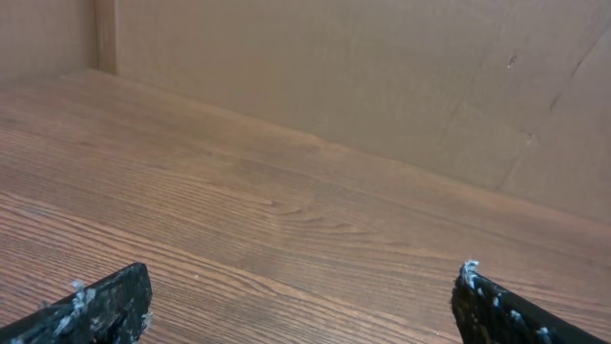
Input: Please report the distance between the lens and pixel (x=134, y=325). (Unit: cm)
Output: 8.7
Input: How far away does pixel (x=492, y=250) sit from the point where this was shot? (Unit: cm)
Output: 43.0
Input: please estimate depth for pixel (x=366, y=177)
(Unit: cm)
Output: 52.6
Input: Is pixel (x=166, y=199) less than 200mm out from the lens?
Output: no
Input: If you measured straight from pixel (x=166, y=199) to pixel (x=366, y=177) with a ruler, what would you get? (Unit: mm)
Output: 312
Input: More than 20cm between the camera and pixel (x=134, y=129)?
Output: yes
